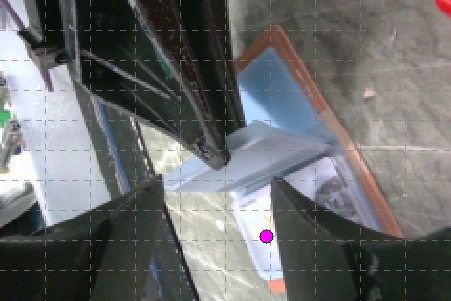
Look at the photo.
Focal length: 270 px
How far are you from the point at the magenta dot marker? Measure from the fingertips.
The point at the magenta dot marker is 70 mm away.
